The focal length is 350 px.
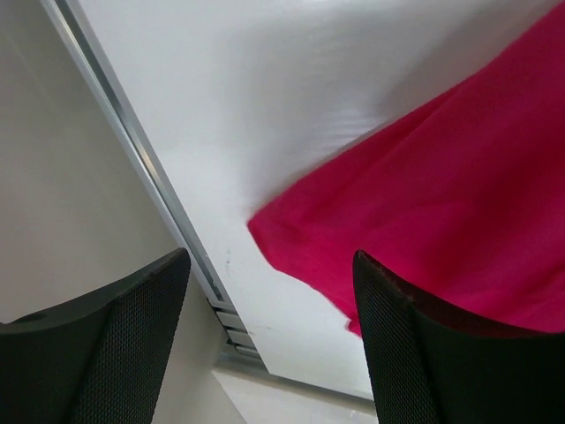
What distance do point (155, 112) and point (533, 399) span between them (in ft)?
0.593

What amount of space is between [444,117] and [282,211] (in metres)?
0.091

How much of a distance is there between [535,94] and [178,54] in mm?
137

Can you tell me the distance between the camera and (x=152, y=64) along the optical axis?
0.160 meters

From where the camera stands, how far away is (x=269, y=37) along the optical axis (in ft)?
0.435

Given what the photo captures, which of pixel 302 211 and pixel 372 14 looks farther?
pixel 302 211

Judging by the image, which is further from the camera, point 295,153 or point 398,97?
point 295,153

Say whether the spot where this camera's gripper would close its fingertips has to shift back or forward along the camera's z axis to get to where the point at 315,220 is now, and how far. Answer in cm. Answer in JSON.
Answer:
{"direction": "forward", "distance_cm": 2.8}

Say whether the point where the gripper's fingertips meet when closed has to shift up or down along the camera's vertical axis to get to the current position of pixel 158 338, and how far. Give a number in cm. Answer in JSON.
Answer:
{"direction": "down", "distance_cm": 2.4}

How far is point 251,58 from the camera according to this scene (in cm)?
14.1

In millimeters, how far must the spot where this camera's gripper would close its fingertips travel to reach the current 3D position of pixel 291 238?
48

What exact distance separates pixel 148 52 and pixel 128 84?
0.078ft

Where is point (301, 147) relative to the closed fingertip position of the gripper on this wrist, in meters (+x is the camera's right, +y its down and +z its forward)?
(0.015, -0.048, 0.010)

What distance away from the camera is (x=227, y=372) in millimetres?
358

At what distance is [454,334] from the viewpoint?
6.2 centimetres

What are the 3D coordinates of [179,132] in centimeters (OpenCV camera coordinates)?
(-5.3, -4.3, 18.0)

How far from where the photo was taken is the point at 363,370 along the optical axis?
26.7 centimetres

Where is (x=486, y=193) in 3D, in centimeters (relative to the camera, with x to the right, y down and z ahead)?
(8.3, -0.9, 14.0)

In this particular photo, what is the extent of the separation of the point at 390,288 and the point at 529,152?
0.256ft

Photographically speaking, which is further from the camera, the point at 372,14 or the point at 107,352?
the point at 372,14

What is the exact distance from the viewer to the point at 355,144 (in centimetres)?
14.8

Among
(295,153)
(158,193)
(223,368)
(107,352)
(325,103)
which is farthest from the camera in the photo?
(223,368)

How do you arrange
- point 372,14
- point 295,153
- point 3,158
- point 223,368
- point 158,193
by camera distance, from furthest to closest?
point 223,368, point 158,193, point 3,158, point 295,153, point 372,14

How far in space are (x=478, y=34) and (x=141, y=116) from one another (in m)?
0.154

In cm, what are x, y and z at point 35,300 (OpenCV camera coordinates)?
(-14.8, 5.1, 20.6)

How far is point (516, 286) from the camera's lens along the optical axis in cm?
15.4

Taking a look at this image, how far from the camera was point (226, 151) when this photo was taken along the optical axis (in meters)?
0.176
